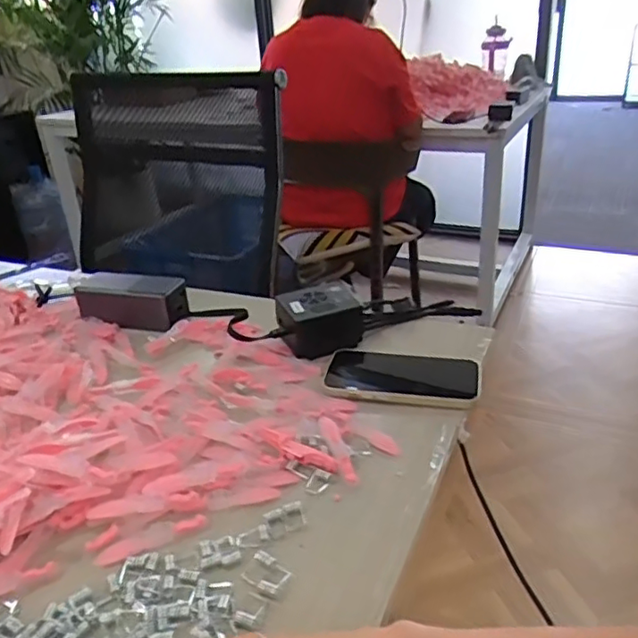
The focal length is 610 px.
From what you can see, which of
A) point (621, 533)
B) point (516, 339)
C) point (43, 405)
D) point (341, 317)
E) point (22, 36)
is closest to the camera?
point (43, 405)

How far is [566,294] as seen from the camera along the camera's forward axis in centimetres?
220.8

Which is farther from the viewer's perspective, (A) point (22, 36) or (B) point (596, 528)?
(A) point (22, 36)

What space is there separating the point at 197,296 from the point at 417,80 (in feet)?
4.433

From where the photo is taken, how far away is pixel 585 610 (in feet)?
3.783

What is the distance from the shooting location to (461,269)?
8.143ft

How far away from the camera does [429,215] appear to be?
6.393 ft

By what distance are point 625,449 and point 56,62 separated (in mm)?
2363

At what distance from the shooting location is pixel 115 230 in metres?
2.469

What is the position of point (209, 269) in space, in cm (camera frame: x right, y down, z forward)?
(-33.3, -15.1, 185.9)

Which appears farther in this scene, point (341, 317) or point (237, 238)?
point (237, 238)

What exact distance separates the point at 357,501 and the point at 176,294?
351 millimetres

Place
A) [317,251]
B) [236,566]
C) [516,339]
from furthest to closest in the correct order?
[516,339] → [317,251] → [236,566]

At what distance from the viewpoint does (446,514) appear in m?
1.414

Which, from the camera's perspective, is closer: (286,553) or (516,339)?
(286,553)

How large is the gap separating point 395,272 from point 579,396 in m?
0.942

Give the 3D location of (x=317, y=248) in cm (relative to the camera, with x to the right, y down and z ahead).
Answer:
(-0.3, -18.1, 157.9)

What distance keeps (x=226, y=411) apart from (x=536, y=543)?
3.209ft

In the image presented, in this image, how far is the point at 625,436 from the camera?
152.9 cm

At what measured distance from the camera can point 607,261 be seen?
2325mm

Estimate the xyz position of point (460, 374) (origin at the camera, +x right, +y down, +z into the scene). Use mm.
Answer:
(135, 53, 580)

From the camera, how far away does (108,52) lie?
2.605 metres

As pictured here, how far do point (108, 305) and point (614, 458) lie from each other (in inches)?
49.58
